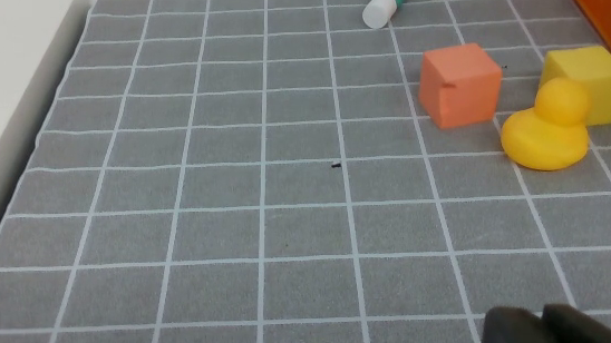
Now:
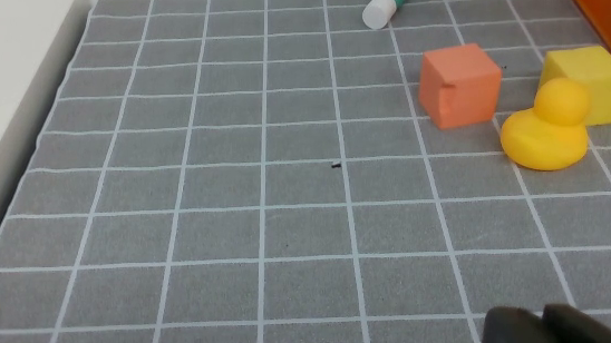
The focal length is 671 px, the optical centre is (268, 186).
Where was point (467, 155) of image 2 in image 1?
[468, 155]
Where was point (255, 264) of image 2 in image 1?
[255, 264]
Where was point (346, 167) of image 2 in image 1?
[346, 167]
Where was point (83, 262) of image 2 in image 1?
[82, 261]
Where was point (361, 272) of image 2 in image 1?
[361, 272]
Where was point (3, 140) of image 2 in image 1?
[2, 139]
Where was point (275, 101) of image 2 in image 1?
[275, 101]
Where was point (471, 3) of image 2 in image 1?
[471, 3]
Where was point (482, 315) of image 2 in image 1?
[482, 316]
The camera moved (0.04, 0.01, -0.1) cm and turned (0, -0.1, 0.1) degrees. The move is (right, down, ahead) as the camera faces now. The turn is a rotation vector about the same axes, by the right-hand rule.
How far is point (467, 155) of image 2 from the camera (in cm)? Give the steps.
In image 1: (468, 155)
Lens distortion: small
Without the rotation = (468, 155) rotated by (0, 0.1, -0.1) degrees = (469, 155)
Parallax in x = 469 - 467 = 2 px, too small to triangulate
Depth by eye ≈ 39.7 cm
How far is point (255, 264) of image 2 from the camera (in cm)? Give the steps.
In image 1: (255, 264)
Lens distortion: small
Without the rotation = (255, 264) rotated by (0, 0.1, -0.1) degrees = (256, 264)
Parallax in x = 256 - 255 = 1 px, too small to triangulate
Depth by eye ≈ 34.2 cm
